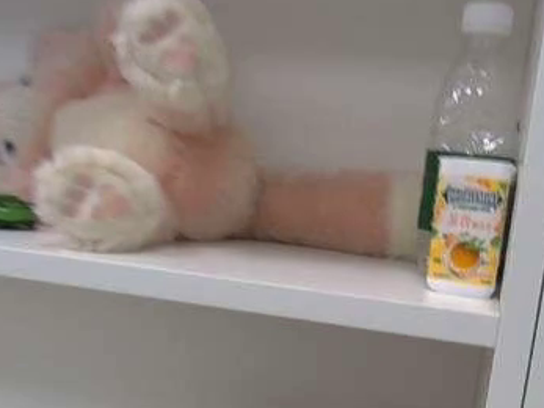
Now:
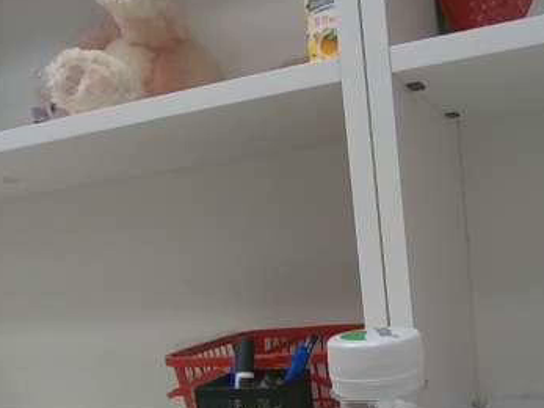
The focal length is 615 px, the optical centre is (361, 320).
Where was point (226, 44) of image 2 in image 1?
[261, 110]
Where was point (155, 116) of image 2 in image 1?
[204, 303]
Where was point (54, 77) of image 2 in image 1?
[47, 186]
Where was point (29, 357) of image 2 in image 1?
out of view
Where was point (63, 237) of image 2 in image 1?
out of view
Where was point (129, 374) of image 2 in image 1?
out of view
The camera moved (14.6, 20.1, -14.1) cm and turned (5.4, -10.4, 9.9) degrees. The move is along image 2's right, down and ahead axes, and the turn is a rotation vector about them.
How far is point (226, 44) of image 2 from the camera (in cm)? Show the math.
In image 1: (261, 110)
Lens distortion: small
Without the rotation = (261, 110) rotated by (-5.4, 10.4, -9.9) degrees = (346, 186)
Disparity in y = 186 − 44 = 142 px
Pixels from centre = 186 − 320 = -134 px
Depth = (focal length × move down − pixels from centre × move ahead) / disparity = (615 × 20.1 − (-134) × (-14.1)) / 142 = (12361.5 − 1889.4) / 142 = 10472.1 / 142 = 73.7 cm
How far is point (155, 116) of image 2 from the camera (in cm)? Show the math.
In image 1: (204, 303)
Lens distortion: small
Without the rotation = (204, 303) rotated by (-5.4, 10.4, -9.9) degrees = (322, 378)
Disparity in y = 378 − 116 = 262 px
Pixels from centre = 378 − 320 = 58 px
Depth = (focal length × move down − pixels from centre × move ahead) / disparity = (615 × 20.1 − 58 × (-14.1)) / 262 = (12361.5 − (-817.8)) / 262 = 13179.3 / 262 = 50.3 cm
